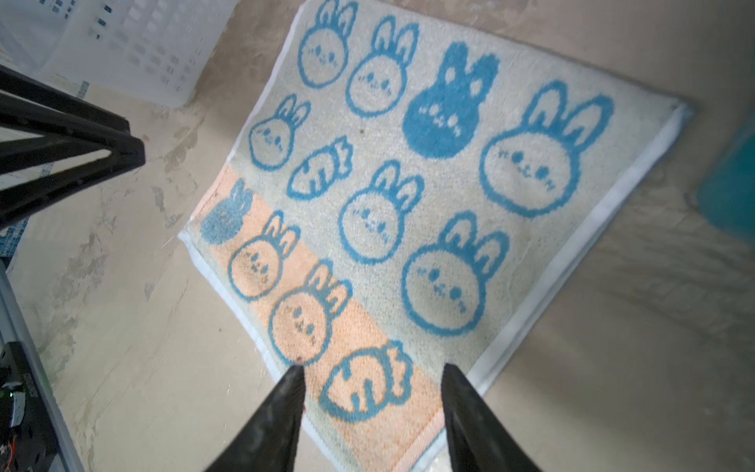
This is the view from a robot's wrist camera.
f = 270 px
1. Across and up/down, how far is the towel at <407, 205> from where the TCP is pointing (mm)?
Right 25 mm, up 23 mm
2. How much reach is still needed along the approach axis to get level with the towel at <407, 205> (mm)?
Roughly 103 mm
